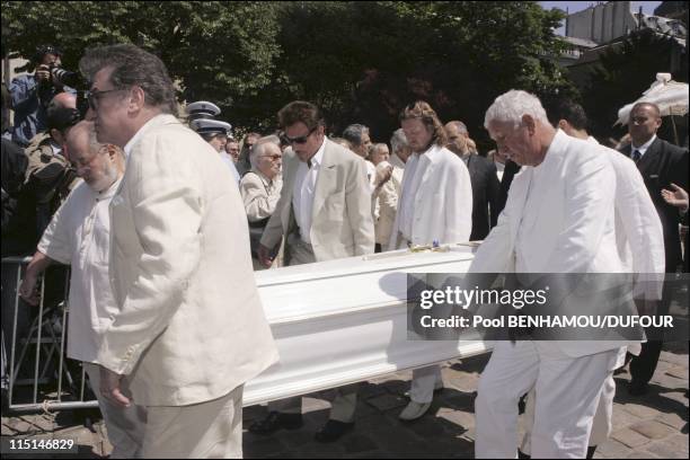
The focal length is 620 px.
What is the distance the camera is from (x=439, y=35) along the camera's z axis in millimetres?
29016

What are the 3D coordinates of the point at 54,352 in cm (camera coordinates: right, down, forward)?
(-206, 87, 441)

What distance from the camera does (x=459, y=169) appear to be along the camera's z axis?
13.7ft

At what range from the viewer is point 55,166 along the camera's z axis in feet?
13.9

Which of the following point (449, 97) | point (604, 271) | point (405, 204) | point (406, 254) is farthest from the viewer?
point (449, 97)

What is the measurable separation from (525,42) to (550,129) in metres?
28.2

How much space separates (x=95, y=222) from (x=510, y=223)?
206 centimetres

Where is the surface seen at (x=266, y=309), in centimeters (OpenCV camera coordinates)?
(-36, 36, 284)

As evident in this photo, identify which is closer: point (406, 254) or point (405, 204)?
point (406, 254)

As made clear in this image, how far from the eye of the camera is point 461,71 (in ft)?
87.7

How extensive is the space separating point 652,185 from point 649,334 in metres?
1.81

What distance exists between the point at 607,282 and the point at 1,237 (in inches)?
155

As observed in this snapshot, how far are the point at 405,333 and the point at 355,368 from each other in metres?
0.34

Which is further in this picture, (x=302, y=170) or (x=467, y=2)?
(x=467, y=2)

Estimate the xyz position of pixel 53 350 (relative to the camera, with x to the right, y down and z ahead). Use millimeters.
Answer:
(-1994, 821, 4254)

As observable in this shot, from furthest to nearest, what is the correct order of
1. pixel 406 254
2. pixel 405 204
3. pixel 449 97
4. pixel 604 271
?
pixel 449 97 > pixel 405 204 > pixel 406 254 > pixel 604 271

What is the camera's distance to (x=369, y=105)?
85.6ft

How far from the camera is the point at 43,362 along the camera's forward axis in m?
4.64

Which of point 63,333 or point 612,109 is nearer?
point 63,333

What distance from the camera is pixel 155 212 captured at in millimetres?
1833

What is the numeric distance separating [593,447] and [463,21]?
2851cm

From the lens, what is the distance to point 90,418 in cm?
405

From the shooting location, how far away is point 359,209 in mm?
4012
